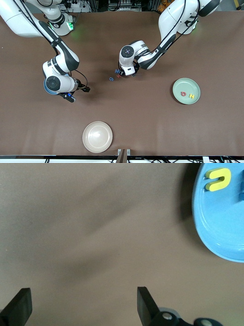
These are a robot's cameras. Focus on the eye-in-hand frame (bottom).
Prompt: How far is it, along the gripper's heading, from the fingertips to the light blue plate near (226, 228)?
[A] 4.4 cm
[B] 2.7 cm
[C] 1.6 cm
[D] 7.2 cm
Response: D

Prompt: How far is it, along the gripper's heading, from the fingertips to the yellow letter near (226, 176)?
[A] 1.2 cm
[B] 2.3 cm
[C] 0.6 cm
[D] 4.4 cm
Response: D

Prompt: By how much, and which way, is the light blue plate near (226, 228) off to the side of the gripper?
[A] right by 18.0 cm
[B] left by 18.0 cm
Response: A

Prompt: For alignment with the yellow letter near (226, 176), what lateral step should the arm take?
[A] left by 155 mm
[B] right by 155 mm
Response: B

